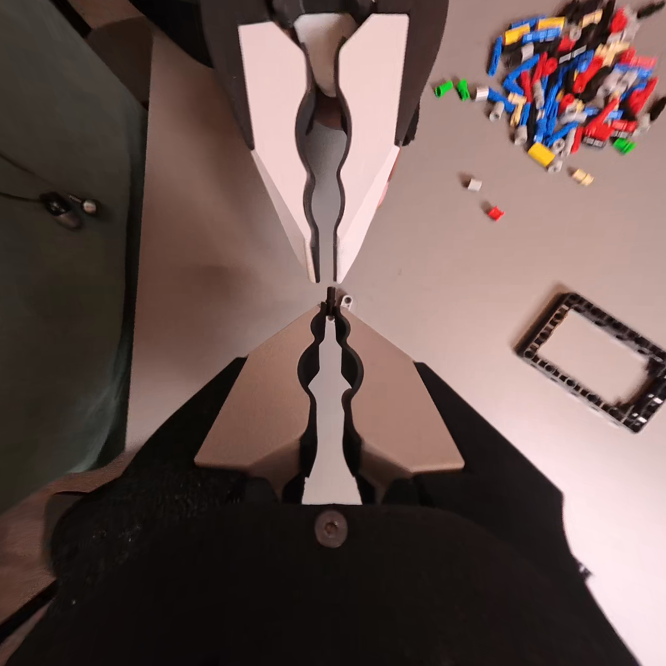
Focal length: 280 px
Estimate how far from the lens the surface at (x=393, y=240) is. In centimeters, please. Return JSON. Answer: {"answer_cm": 21.2}
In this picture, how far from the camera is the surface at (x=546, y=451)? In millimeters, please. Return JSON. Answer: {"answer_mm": 197}
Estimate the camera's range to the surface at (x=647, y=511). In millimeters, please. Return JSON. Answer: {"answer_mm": 189}
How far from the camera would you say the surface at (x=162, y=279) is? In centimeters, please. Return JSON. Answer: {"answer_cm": 23.4}
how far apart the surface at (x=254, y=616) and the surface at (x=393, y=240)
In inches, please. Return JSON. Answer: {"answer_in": 8.4}
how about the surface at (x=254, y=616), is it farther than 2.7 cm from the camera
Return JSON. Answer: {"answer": true}
